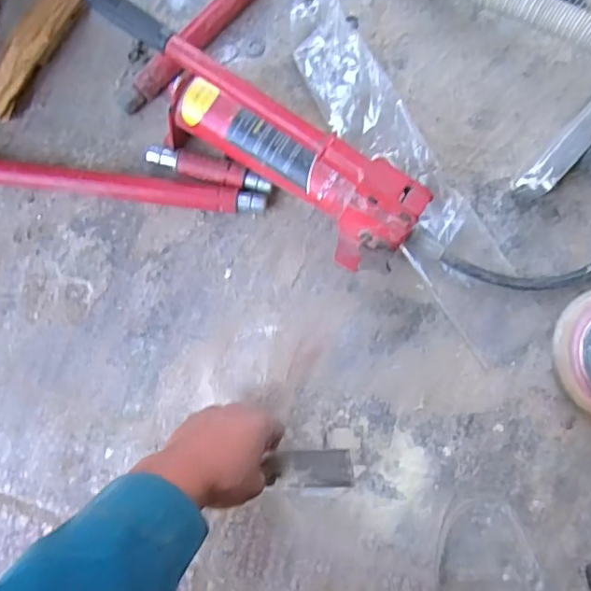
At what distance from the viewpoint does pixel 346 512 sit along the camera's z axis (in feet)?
1.888

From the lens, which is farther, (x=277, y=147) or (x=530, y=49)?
(x=530, y=49)

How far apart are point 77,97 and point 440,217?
1.514 feet

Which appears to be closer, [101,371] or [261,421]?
[261,421]

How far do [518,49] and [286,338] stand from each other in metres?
0.449

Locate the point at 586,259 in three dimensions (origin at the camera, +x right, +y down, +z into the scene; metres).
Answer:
(0.333, -0.041, 0.621)

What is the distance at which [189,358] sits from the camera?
1.986ft

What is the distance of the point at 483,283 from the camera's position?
60.5cm

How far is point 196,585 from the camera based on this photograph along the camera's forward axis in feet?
1.866

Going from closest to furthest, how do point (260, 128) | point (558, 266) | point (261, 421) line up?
point (261, 421), point (260, 128), point (558, 266)

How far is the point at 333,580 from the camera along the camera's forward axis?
568 mm

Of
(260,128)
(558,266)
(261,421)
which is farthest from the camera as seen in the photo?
(558,266)

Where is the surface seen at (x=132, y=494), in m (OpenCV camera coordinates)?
(-0.119, 0.145, 0.380)

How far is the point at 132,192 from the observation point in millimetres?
612

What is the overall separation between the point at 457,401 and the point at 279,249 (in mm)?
264

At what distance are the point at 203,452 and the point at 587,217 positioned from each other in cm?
51.0

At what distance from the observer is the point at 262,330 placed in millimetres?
609

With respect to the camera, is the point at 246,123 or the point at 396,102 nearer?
the point at 246,123

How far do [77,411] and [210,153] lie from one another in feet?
1.093

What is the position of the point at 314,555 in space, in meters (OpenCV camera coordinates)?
(0.020, 0.283, 0.570)

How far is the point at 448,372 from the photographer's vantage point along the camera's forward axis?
0.600 metres

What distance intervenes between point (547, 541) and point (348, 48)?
604mm

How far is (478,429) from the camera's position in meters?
0.592
